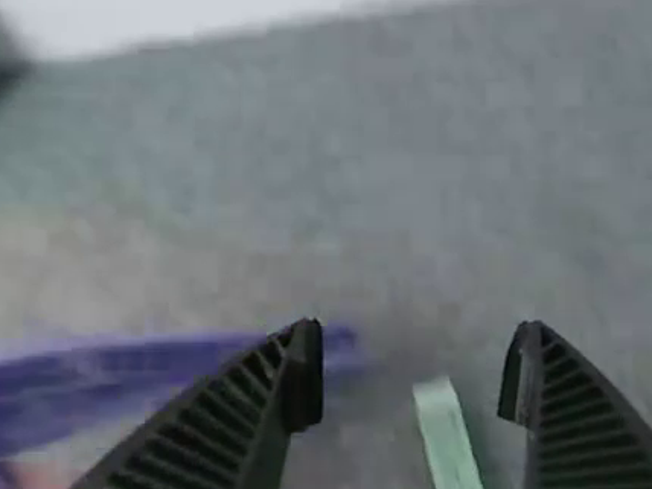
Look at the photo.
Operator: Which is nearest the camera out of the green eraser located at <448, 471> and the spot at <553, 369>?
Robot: The spot at <553, 369>
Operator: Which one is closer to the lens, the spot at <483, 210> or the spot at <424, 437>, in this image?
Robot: The spot at <424, 437>
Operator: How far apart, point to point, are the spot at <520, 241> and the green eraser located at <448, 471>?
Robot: Approximately 11.4 centimeters
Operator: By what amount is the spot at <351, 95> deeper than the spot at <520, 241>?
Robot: Approximately 10.2 centimeters
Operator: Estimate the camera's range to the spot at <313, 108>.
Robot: Approximately 41.6 centimeters
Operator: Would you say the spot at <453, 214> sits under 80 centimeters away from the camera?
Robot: Yes
